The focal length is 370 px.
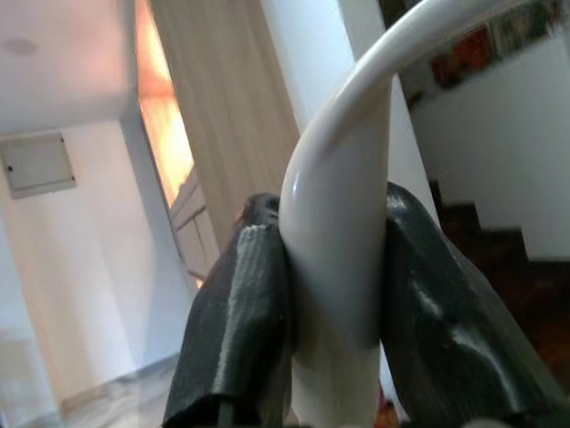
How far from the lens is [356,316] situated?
72 mm

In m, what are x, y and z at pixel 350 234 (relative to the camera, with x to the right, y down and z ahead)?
(0.012, 0.004, 0.066)

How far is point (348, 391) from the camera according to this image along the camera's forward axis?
0.080 m

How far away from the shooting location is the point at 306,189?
0.064 m

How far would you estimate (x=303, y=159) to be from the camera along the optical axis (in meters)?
0.064

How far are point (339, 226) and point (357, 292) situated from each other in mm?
14

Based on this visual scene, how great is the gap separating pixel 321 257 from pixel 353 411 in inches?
1.62

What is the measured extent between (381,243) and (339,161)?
0.059ft

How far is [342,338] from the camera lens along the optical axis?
0.074m

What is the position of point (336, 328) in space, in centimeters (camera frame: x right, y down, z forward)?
(1.0, 2.3, 7.3)

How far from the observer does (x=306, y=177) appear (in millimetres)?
64

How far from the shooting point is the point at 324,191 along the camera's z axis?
0.211ft

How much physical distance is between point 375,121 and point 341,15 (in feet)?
3.426

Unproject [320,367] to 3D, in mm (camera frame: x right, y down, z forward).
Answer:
(7, 32, 78)

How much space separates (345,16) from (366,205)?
3.452 feet

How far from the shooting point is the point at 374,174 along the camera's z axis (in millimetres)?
66

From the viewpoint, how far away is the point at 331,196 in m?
0.065

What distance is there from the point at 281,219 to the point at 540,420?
0.212 feet
